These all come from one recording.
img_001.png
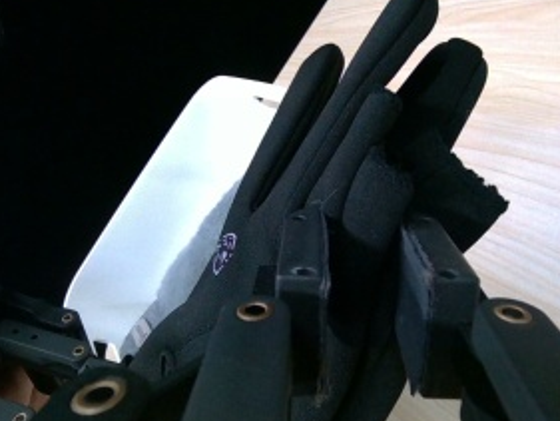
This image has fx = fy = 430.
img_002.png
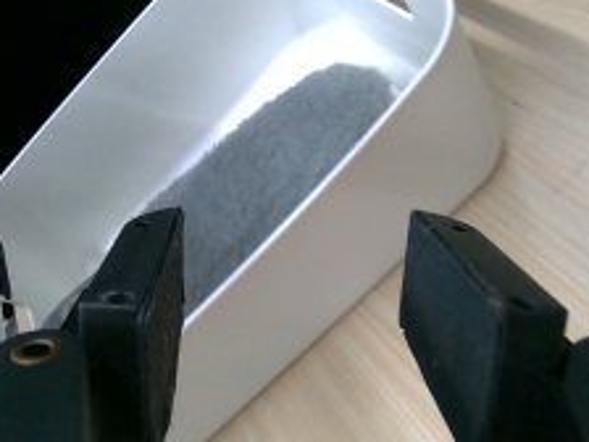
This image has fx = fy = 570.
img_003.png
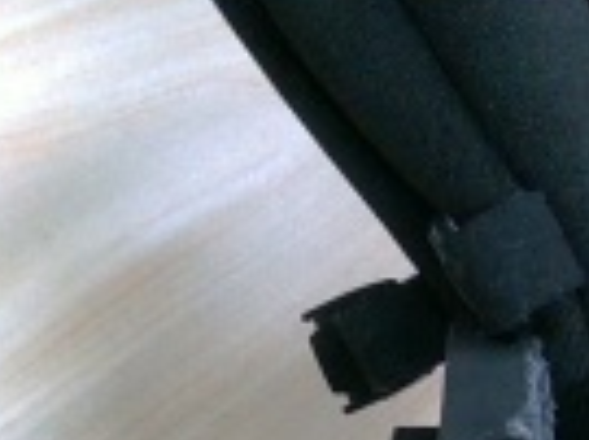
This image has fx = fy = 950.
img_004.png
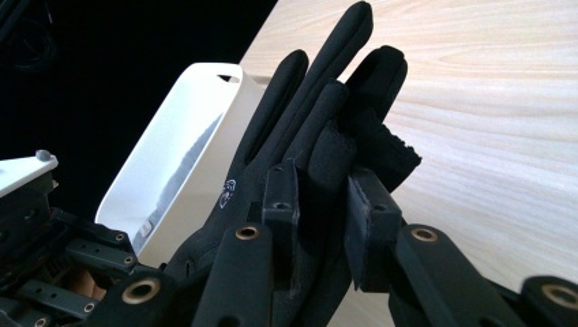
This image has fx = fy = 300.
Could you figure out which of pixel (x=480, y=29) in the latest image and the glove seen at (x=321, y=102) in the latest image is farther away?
Pixel (x=480, y=29) in the latest image, by depth.

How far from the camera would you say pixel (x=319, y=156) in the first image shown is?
About 10.6 cm from the camera.

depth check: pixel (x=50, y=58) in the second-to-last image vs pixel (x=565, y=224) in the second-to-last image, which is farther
My answer is pixel (x=50, y=58) in the second-to-last image.

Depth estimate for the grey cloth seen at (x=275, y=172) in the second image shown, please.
Roughly 26.9 cm from the viewpoint.

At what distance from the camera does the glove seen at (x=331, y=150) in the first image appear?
Approximately 10.4 cm.

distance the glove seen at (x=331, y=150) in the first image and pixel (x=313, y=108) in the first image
approx 2.7 cm

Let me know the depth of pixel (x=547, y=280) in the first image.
Maybe 23.2 cm.

